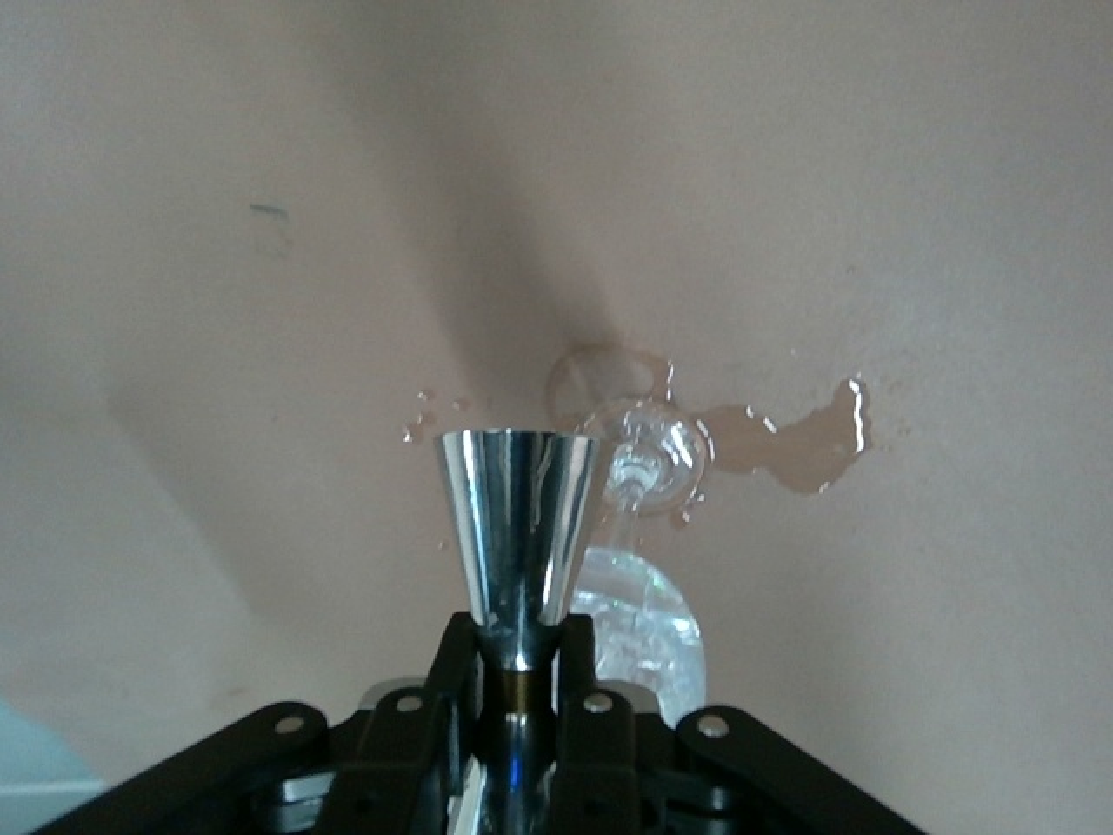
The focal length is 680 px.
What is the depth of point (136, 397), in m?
0.40
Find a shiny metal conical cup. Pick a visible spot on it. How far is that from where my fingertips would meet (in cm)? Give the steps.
Where the fingertips would meet: at (519, 680), depth: about 16.4 cm
Shiny metal conical cup: at (524, 487), depth: about 13.6 cm
Ahead = object depth - fingertip depth = 13.6 - 16.4 = -2.8 cm
Right of the fingertips: about 0.3 cm
Down from the fingertips: about -5.0 cm
Total distance = sqrt(ahead^2 + right^2 + down^2) = sqrt((-2.8)^2 + 0.3^2 + (-5.0)^2) = 5.7 cm
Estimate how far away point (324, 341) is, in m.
0.35
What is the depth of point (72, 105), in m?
0.32
